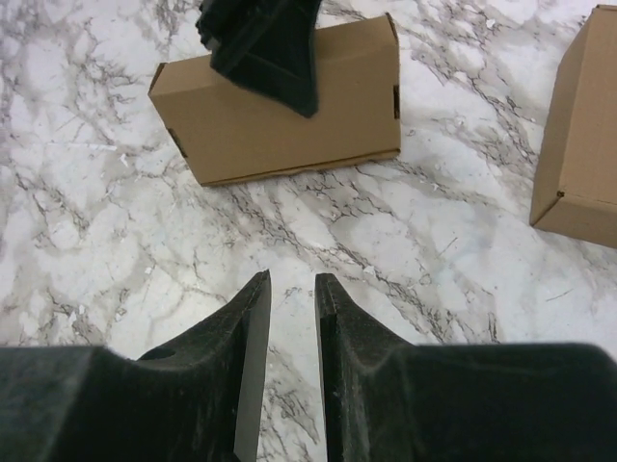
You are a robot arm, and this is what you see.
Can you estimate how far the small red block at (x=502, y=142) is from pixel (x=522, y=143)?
not in frame
What depth does the camera see the held box at (x=318, y=115) at?
28.6 cm
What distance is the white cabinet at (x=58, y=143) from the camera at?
not in view
Roughly how far is pixel (x=595, y=159) from pixel (x=497, y=262) in the actual scene?
9.4 cm
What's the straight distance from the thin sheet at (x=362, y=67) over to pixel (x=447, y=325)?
can't see any thin sheet
Between pixel (x=396, y=23) and pixel (x=499, y=340), which is further from where the shot was taken?
pixel (x=396, y=23)
